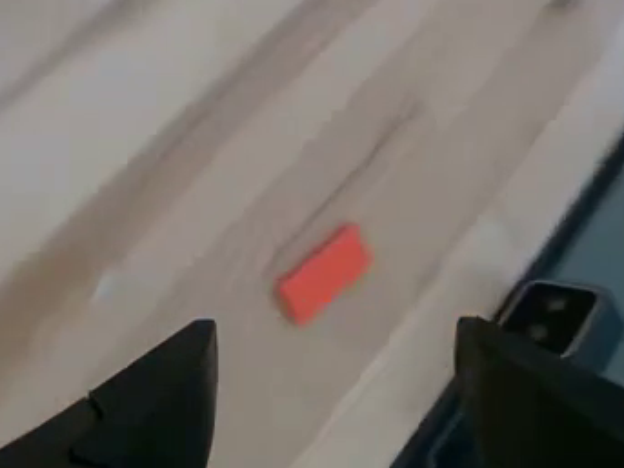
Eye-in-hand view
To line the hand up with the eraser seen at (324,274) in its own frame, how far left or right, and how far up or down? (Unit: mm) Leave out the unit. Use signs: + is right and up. [10, -47]
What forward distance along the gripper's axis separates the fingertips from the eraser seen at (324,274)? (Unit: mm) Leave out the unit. 137
